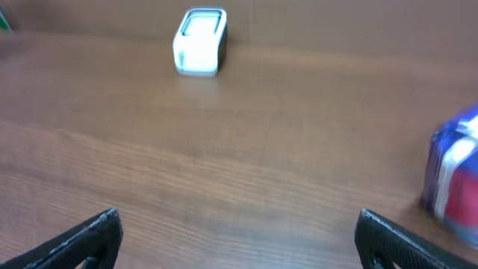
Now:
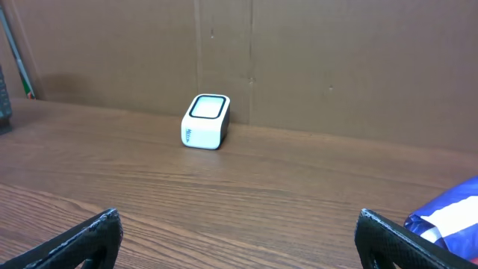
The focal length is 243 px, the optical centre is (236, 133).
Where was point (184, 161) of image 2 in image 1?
[179, 86]
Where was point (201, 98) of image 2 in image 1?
[193, 13]
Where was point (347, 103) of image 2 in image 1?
[364, 12]
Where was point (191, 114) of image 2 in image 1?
[183, 33]
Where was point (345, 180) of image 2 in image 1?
[356, 99]
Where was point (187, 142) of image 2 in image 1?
[182, 66]
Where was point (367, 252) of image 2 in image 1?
on the gripper
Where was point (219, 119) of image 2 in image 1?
[216, 37]
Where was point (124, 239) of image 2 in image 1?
[120, 166]
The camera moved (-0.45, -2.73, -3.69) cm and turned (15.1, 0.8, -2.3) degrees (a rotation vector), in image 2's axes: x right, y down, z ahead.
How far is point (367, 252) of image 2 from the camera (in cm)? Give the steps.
In image 1: it moves with the camera, so can't triangulate
Depth by eye ≈ 8.7 cm
